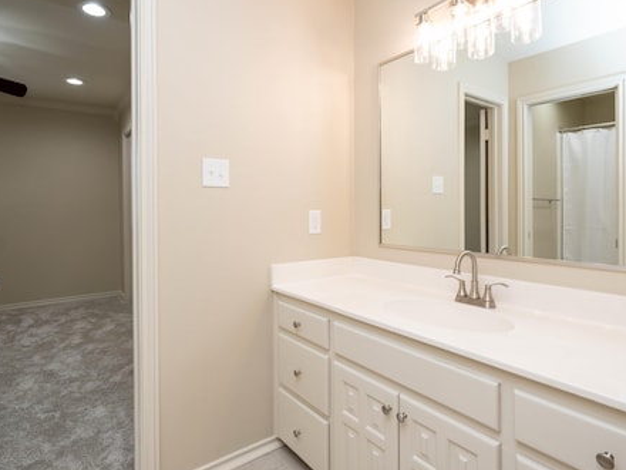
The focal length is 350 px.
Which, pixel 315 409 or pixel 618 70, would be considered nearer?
pixel 618 70

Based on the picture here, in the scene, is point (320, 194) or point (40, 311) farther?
point (40, 311)

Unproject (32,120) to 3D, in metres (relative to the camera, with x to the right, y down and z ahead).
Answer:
(-3.40, -1.39, 3.97)

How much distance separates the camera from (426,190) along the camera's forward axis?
5.87 feet

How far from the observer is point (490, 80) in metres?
1.52

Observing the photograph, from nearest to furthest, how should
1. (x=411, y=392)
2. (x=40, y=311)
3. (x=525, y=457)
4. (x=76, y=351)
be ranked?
1. (x=525, y=457)
2. (x=411, y=392)
3. (x=76, y=351)
4. (x=40, y=311)

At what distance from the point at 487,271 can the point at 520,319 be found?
0.90ft

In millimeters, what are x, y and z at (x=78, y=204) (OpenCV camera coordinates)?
(-3051, -404, 4367)

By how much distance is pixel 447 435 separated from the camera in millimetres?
1060

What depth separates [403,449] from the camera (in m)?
1.18

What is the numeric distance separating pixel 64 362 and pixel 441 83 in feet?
10.7

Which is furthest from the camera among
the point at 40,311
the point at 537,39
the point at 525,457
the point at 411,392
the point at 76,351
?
the point at 40,311

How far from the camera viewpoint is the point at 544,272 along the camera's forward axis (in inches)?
54.7

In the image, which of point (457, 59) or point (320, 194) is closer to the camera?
point (457, 59)

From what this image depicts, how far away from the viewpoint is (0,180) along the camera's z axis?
3.83 metres

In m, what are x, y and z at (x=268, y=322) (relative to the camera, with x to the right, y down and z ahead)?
(-0.23, 0.43, 1.78)

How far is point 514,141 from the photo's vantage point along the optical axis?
147 centimetres

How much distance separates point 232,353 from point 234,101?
3.87 ft

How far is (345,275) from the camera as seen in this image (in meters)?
2.05

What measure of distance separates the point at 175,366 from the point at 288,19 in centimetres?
175

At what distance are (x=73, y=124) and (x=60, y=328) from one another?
2.53m

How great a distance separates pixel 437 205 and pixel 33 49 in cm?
327

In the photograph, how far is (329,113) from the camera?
6.45 ft
